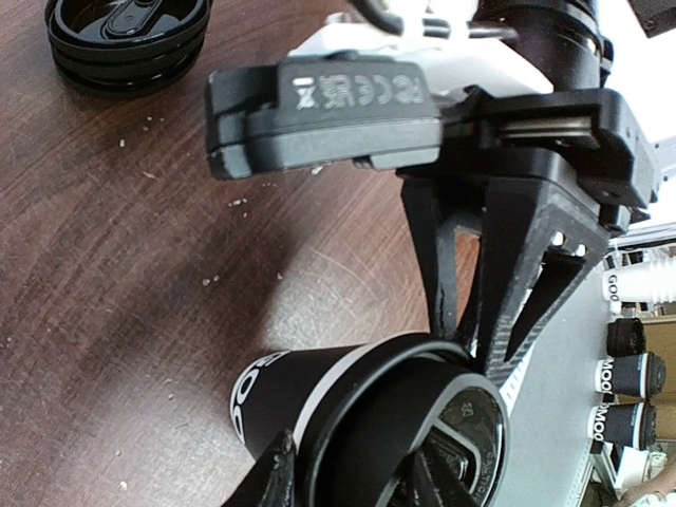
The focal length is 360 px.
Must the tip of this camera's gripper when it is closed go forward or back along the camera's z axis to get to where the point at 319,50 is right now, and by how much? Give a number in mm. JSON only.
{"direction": "back", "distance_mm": 34}

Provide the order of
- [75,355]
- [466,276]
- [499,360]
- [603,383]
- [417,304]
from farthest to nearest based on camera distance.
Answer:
[603,383] → [466,276] → [417,304] → [75,355] → [499,360]

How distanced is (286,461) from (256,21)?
10.68 inches

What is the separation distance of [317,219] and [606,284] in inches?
25.63

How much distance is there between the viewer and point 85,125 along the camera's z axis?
146 millimetres

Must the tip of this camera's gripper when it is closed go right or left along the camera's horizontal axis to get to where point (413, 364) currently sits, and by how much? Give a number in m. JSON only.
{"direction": "right", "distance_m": 0.018}

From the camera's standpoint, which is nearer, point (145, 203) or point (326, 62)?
point (326, 62)

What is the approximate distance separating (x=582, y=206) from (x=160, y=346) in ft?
0.628

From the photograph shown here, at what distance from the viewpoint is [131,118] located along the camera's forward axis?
0.532ft

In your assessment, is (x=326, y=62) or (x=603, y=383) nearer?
(x=326, y=62)

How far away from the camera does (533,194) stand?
85mm

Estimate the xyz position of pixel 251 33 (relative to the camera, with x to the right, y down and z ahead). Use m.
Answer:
(-0.069, -0.166, 0.213)

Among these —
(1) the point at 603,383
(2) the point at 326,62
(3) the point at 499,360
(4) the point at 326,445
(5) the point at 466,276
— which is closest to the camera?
(2) the point at 326,62

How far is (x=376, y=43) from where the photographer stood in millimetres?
63

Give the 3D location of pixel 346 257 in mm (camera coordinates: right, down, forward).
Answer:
(0, -5, 236)

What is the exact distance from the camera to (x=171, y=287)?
0.554 ft

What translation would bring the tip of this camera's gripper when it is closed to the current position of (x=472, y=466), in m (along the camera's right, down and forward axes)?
(0.041, 0.014, 0.007)

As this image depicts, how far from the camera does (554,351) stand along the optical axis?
407 mm

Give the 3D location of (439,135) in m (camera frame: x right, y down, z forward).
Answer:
(0.021, -0.030, 0.076)

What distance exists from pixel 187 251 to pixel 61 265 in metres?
0.069

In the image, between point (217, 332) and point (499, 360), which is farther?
point (217, 332)

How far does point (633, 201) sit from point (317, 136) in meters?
0.101

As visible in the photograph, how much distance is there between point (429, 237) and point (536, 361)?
13.24 inches

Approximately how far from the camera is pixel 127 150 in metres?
0.160

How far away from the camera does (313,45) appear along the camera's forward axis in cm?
5.9

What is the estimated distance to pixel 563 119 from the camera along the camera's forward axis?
8.2cm

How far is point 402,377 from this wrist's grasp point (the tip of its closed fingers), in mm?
26
